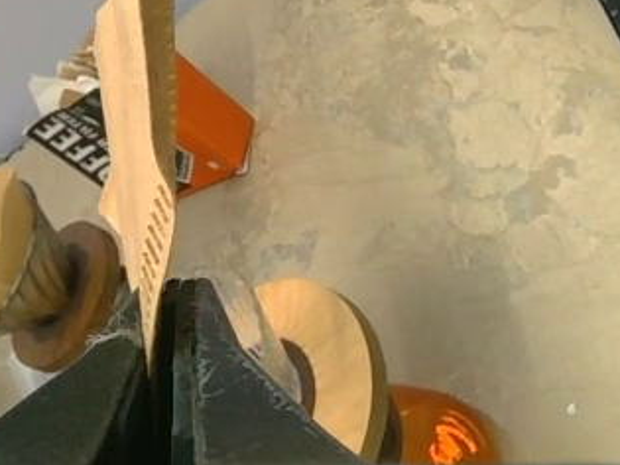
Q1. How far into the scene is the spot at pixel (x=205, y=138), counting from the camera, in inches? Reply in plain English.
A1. The distance between the lens and the spot at pixel (x=205, y=138) is 26.2 inches.

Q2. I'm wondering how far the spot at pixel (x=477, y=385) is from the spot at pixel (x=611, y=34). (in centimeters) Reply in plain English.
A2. The segment joining the spot at pixel (x=611, y=34) and the spot at pixel (x=477, y=385) has a length of 22.2 centimeters.

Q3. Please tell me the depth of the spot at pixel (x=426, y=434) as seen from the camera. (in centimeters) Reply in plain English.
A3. In camera coordinates, the spot at pixel (x=426, y=434) has a depth of 43.2 centimeters.

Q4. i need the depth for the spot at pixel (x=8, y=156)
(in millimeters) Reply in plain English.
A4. Measured from the camera, the spot at pixel (x=8, y=156) is 1089 millimeters away.

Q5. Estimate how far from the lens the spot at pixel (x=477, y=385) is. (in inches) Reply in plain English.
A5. The camera is separated from the spot at pixel (x=477, y=385) by 19.1 inches.

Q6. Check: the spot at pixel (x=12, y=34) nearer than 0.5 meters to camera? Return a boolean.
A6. false

